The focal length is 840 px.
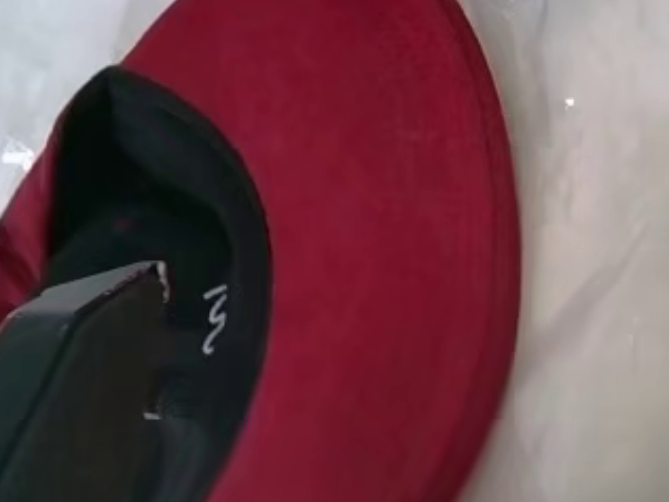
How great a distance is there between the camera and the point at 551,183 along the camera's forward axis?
0.462ft

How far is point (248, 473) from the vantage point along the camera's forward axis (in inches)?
6.84

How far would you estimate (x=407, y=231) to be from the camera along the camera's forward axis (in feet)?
0.524

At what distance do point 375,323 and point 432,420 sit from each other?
0.026m

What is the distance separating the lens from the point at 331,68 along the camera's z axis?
0.197m

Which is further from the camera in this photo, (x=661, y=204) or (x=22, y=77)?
(x=22, y=77)

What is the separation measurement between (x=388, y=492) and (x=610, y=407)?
4.3 centimetres

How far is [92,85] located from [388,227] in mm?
126

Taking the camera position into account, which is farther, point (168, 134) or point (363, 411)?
point (168, 134)

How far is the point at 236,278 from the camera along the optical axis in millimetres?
204

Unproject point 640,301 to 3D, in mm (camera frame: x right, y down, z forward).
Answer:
(44, 7, 118)

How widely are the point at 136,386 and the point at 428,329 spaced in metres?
0.068

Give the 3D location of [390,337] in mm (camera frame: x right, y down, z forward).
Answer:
(11, 16, 154)

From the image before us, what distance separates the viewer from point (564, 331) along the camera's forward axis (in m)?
0.128

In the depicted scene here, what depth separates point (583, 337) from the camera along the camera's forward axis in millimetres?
125

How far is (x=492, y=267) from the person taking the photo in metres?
0.140

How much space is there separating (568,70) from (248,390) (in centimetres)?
9.6

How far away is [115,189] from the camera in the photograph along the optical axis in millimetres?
252

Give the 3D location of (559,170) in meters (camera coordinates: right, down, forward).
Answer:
(0.038, -0.014, 0.140)

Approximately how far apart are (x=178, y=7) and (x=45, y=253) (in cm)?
8.6

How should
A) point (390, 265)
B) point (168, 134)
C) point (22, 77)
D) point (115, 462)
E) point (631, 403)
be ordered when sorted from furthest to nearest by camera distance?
point (22, 77)
point (168, 134)
point (390, 265)
point (631, 403)
point (115, 462)

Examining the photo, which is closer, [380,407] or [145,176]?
[380,407]

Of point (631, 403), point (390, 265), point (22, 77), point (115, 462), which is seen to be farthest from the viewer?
point (22, 77)
